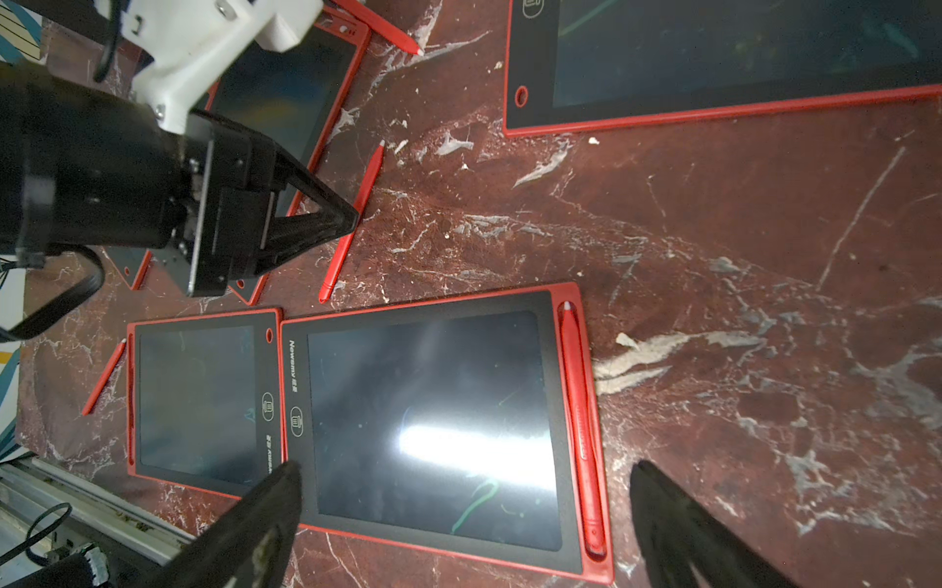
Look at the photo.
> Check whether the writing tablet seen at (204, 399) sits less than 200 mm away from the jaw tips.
No
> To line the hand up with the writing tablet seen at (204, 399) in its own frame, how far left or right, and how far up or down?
231 mm to the left, then 124 mm down
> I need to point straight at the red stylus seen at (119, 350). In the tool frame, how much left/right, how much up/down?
369 mm to the left, then 123 mm down
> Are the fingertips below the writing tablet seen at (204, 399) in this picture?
Yes
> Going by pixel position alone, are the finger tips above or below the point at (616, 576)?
Above
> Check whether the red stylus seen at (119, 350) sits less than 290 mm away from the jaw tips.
No
